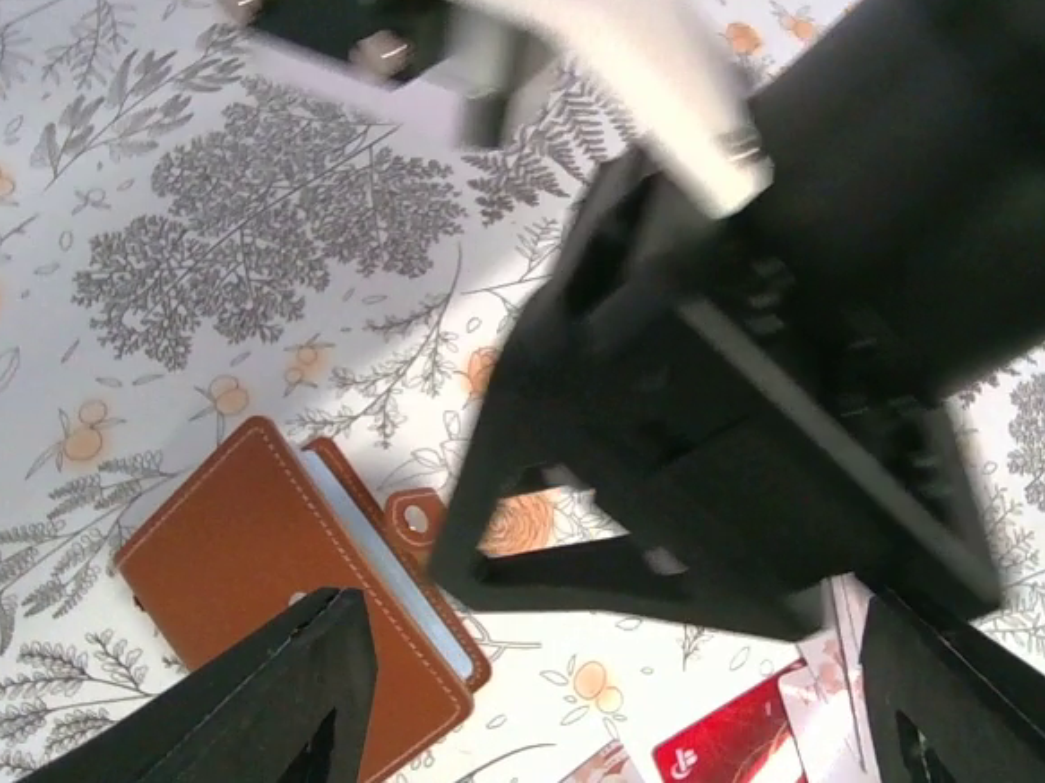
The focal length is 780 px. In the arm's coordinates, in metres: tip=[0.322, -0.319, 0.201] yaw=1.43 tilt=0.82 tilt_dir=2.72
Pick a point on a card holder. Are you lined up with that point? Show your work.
Card holder: pixel (259, 536)
Spot straight below the gripper: (470, 630)
Gap right in the picture ≈ -0.067 m
Gap up in the picture ≈ 0.027 m
Picture right, in the arm's axes = (cos(yaw), sin(yaw)) = (cos(1.43), sin(1.43)) = (0.140, 0.990)
Picture up, in the arm's axes = (-sin(yaw), cos(yaw)) = (-0.990, 0.140)
Move = gap right · picture right + gap up · picture up = -0.067 · (0.140, 0.990) + 0.027 · (-0.990, 0.140) = (-0.036, -0.063) m
New position = tip + move = (0.322, -0.319) + (-0.036, -0.063) = (0.286, -0.382) m
Distance to move = √((-0.036)² + (-0.063)²) = 0.073 m
Lined up (within 0.02 m)? 0.073 ≥ 0.02, so no
